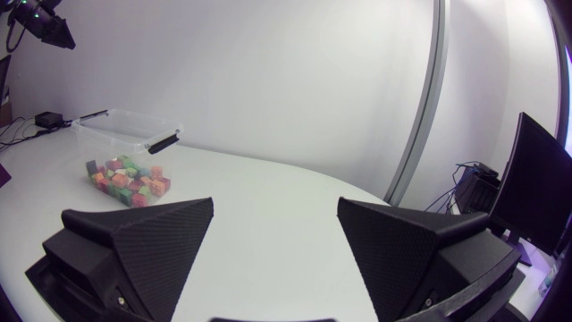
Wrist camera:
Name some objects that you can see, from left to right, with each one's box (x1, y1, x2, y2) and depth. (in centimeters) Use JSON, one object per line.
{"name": "clear plastic container", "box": [72, 109, 184, 208], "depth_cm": 30.7}
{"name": "colored wooden cube", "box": [105, 160, 122, 171], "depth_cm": 32.6}
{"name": "colored wooden cube", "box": [112, 174, 129, 188], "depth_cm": 34.1}
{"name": "colored wooden cube", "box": [120, 188, 133, 207], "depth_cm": 35.7}
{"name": "colored wooden cube", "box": [131, 193, 148, 208], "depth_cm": 36.0}
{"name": "colored wooden cube", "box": [150, 180, 165, 197], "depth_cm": 42.3}
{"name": "colored wooden cube", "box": [151, 165, 163, 180], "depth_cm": 40.2}

